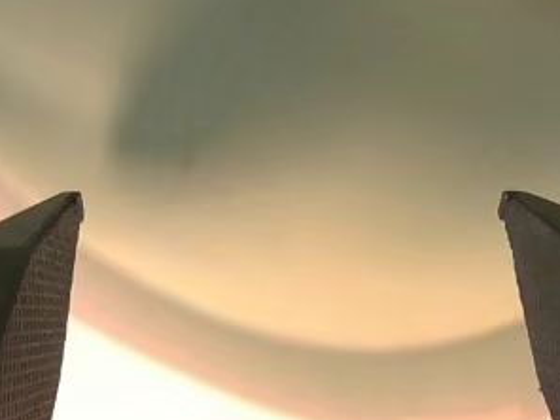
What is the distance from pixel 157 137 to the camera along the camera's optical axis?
14.5 centimetres

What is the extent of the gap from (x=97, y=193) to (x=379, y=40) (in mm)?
64

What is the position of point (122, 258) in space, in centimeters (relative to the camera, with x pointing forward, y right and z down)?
(15.7, -3.4, 1.0)

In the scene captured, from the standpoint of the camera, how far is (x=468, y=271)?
16.0cm

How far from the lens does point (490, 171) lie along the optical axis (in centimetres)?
15.0

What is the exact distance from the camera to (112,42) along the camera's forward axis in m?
0.136

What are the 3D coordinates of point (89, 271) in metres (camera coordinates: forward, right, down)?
(0.158, -0.041, 0.013)

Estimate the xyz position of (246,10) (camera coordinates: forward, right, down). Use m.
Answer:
(0.134, -0.006, -0.036)

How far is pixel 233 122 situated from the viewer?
5.70 inches

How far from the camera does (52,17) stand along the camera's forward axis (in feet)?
0.433

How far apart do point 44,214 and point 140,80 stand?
0.122 feet

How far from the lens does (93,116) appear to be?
142 millimetres

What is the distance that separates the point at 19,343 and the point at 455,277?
96 millimetres

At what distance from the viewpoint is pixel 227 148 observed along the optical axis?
0.148m

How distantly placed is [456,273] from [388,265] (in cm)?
1.4

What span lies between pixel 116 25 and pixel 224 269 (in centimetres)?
5.7

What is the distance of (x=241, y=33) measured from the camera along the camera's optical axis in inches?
5.36

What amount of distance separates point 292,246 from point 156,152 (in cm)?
3.6
